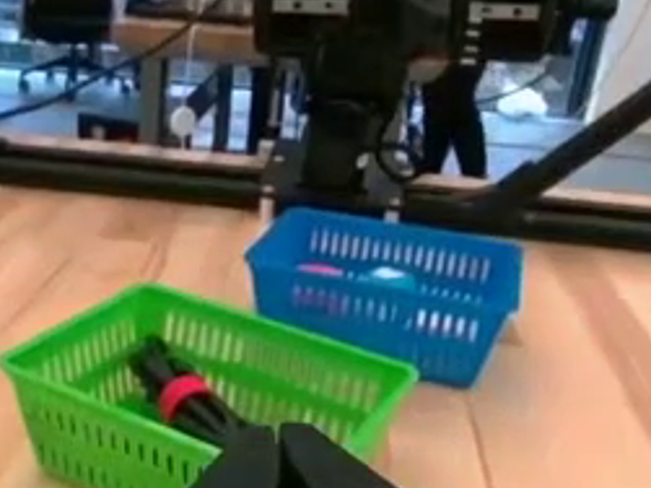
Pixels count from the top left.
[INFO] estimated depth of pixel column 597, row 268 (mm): 715
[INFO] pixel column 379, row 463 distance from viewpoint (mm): 407
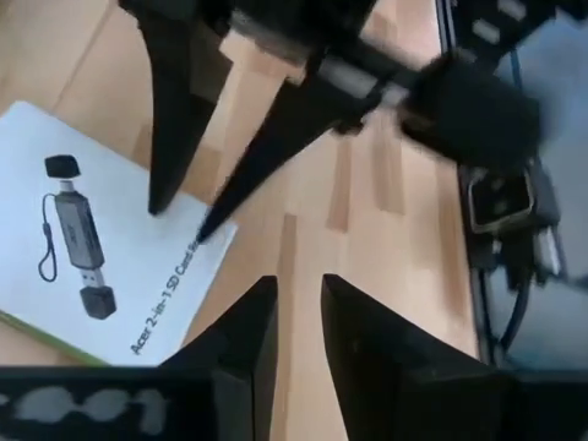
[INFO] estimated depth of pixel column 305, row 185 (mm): 251
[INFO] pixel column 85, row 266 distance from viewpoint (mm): 168
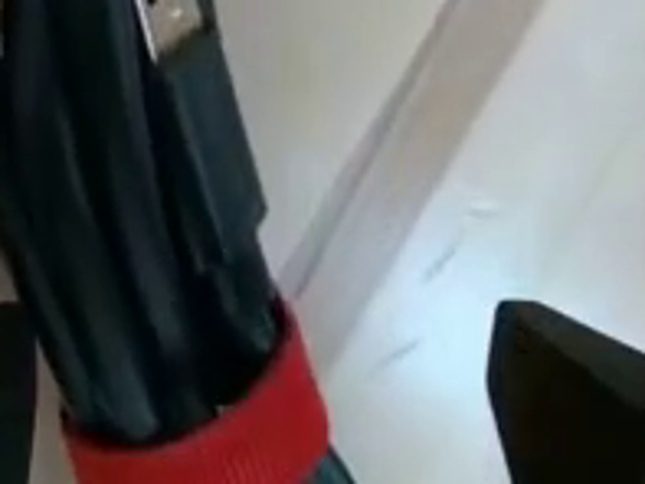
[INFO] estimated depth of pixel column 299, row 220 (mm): 137
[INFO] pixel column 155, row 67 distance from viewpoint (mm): 95
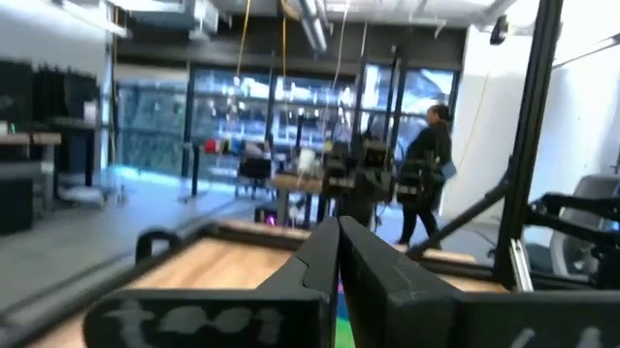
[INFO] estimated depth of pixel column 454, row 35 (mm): 3892
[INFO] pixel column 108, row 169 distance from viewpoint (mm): 4556
